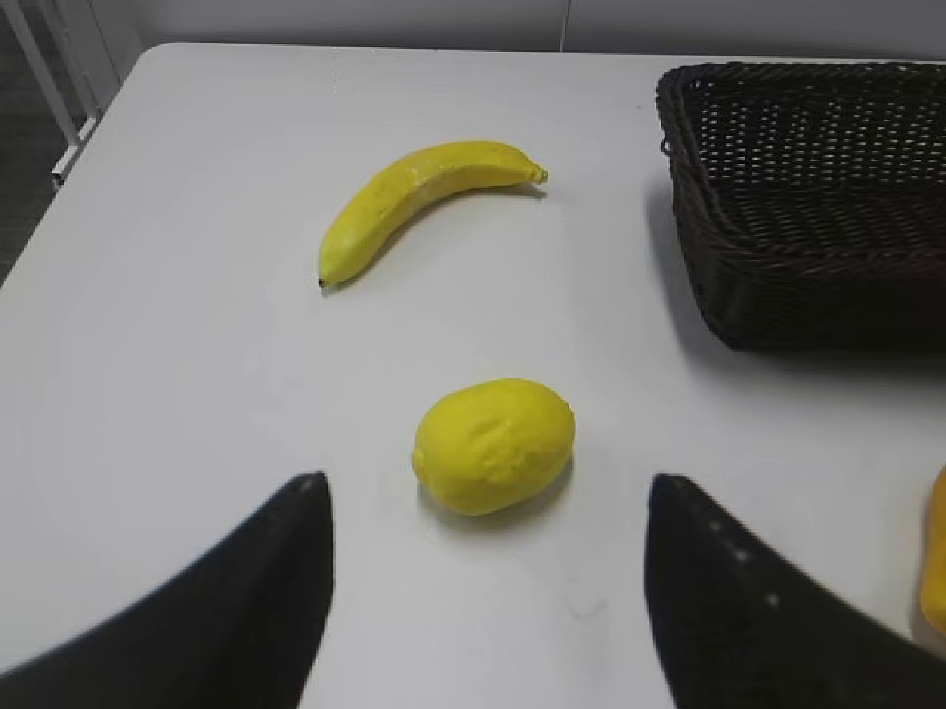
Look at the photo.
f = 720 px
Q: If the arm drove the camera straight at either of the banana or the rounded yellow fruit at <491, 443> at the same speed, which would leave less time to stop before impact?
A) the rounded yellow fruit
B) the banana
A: A
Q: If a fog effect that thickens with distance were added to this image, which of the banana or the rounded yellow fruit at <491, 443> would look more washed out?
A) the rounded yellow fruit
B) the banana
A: B
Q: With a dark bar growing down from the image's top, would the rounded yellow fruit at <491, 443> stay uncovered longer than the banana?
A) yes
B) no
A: A
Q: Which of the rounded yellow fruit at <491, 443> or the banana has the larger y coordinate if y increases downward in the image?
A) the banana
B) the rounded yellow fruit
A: B
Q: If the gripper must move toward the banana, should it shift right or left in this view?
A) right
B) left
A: B
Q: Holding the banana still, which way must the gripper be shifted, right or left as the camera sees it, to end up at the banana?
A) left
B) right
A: A
